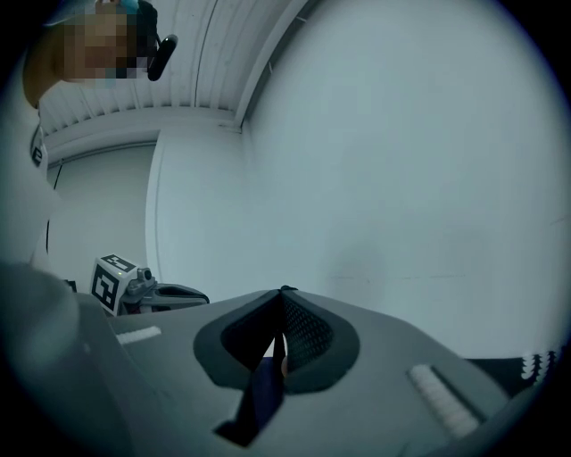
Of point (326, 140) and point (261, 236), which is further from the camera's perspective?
point (261, 236)

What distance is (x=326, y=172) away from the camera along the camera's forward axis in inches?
25.75

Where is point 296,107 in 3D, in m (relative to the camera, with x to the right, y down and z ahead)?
(0.082, -0.848, 0.783)

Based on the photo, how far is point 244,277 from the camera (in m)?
1.317

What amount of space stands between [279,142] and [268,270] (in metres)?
1.113

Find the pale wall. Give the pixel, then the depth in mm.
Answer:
(402, 178), 367 mm

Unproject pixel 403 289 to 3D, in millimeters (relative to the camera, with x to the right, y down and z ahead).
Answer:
(433, 233, 371)

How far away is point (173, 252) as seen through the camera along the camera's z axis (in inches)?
41.76

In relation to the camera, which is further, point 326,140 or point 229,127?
point 229,127

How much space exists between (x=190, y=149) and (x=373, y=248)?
196.3 cm

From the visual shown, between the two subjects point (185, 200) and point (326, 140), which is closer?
point (326, 140)

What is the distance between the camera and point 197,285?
1.098 meters

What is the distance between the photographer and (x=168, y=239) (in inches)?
41.57

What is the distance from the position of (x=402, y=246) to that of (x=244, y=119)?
221.9 cm

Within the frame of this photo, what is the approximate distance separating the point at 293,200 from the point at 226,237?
830 mm

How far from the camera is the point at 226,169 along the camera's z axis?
145.1 centimetres

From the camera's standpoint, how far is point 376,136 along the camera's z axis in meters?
0.419

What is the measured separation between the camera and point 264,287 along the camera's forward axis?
1.300m
